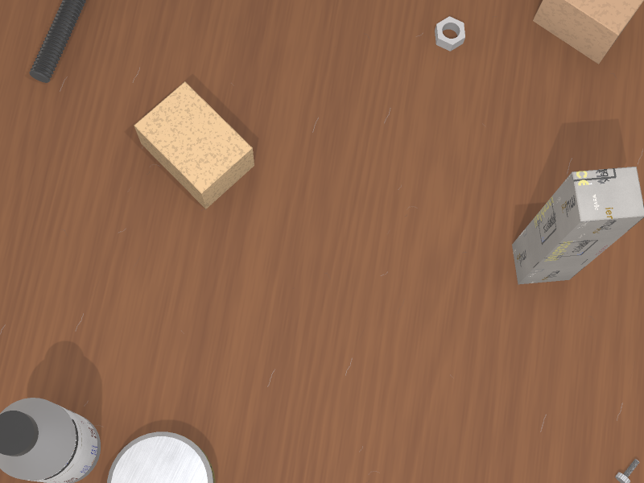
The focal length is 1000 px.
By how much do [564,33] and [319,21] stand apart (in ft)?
0.756

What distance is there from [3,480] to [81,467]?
87mm

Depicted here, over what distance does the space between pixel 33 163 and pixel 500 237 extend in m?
0.426

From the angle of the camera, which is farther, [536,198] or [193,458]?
[536,198]

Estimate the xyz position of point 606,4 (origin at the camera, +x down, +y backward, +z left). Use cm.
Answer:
(-21.2, -89.2, -25.5)

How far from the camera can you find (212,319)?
0.868 m

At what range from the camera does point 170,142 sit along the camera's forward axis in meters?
0.860

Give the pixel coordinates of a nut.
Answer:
(453, 26)

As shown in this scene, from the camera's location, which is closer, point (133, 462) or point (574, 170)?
point (133, 462)

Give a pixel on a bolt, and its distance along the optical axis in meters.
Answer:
[627,472], 0.836 meters

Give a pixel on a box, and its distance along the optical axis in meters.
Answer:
[195, 145], 0.860 meters

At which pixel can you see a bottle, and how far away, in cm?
(47, 443), 69.9 cm

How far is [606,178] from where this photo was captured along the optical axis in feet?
2.301

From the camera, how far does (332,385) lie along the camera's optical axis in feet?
2.808

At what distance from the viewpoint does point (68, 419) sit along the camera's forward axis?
731mm

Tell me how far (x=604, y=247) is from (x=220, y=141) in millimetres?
331

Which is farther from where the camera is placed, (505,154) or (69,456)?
(505,154)

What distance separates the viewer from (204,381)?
0.853 m

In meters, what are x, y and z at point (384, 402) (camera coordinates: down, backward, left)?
(0.137, -0.853, -0.053)

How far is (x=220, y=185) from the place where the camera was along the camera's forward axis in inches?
34.39

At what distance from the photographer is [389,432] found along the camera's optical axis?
847mm
